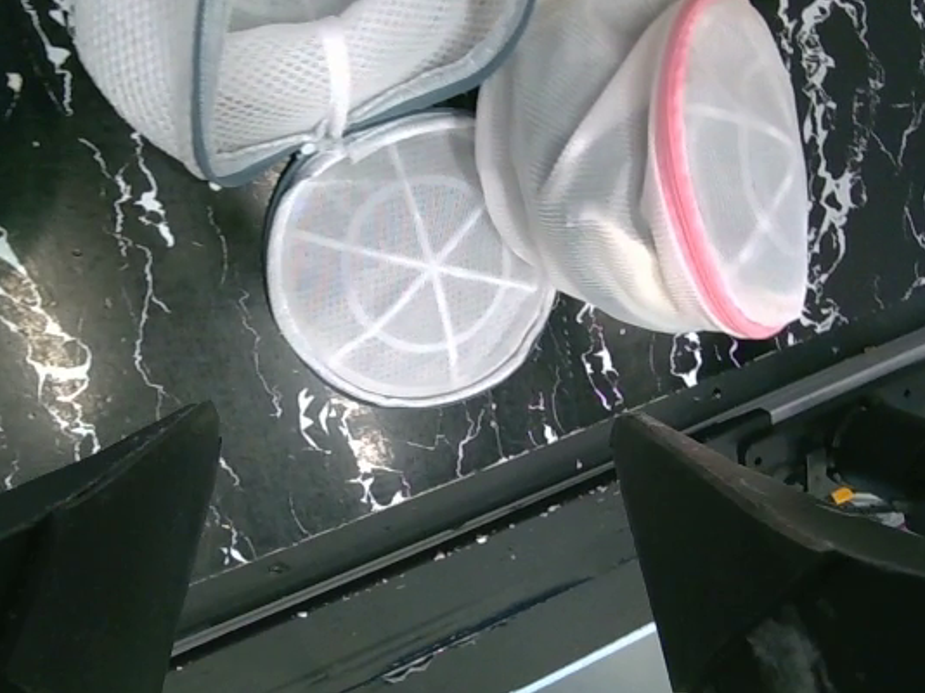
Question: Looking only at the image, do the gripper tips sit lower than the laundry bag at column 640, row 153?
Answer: yes

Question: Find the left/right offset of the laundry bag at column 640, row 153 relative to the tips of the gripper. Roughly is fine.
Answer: 0.09 m right

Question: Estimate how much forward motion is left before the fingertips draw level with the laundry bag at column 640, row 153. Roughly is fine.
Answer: 0.15 m

